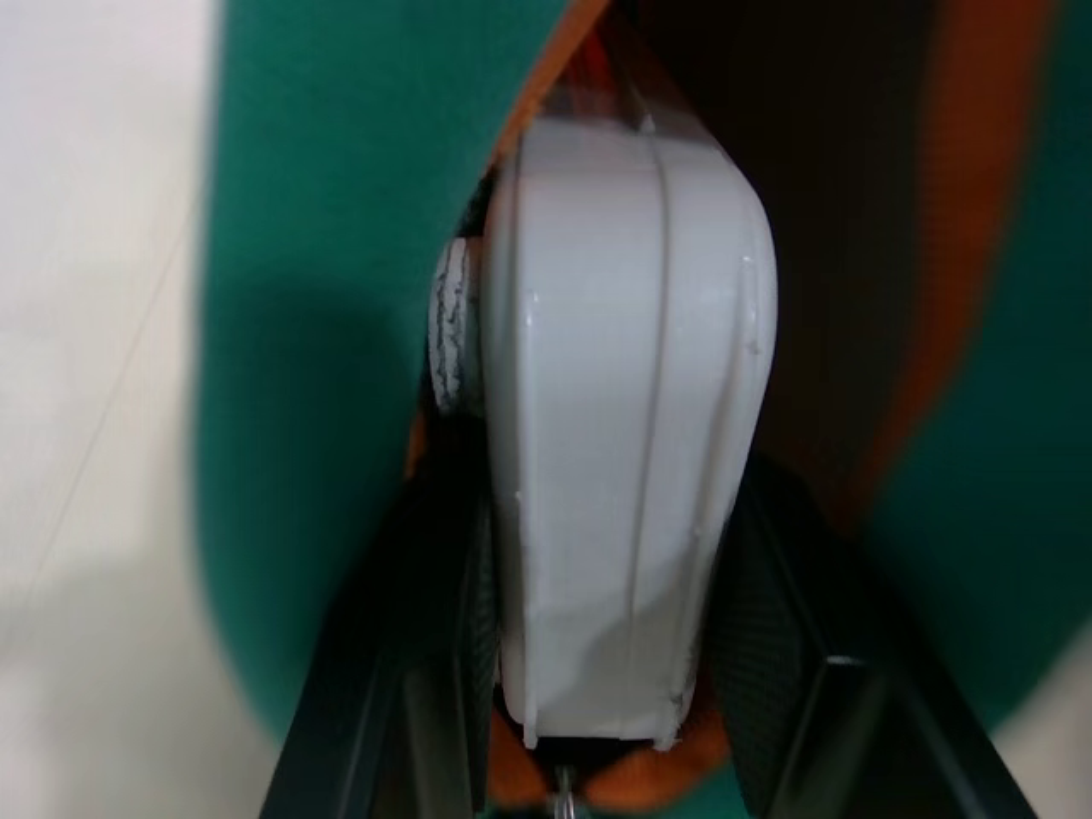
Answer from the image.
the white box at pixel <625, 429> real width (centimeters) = 2.7
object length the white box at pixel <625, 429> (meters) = 0.082
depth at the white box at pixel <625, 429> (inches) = 2.6
